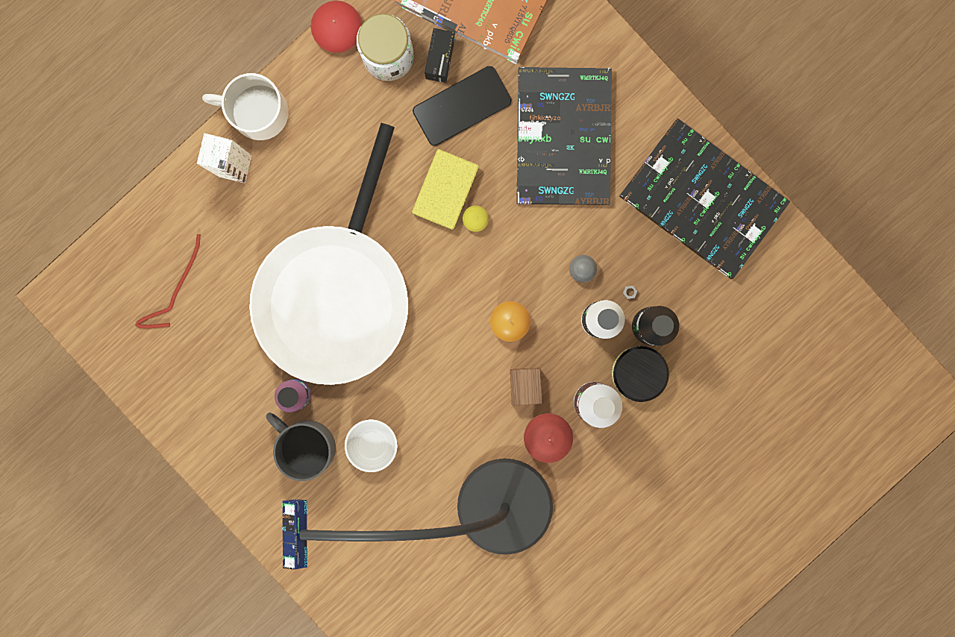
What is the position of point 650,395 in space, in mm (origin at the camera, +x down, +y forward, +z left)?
(117, 2456, -262)

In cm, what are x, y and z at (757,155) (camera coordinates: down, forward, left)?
(-31.6, 314.0, -54.4)

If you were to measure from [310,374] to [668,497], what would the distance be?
0.580 metres

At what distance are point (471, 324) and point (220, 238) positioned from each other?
0.408 m

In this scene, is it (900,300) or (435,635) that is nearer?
(435,635)

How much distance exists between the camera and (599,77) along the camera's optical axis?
2475 mm

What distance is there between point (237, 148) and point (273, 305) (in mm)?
268

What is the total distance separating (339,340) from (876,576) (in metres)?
1.268

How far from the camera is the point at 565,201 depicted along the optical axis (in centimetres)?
247.3

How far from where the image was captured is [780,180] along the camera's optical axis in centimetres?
313.9

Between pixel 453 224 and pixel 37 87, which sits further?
pixel 37 87

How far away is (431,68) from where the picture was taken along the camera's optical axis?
242.9cm

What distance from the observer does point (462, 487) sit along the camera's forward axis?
2.475m

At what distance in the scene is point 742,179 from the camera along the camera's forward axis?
246.8cm

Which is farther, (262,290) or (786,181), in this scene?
(786,181)

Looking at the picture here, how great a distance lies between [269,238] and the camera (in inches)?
98.09

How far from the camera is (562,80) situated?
247.5cm
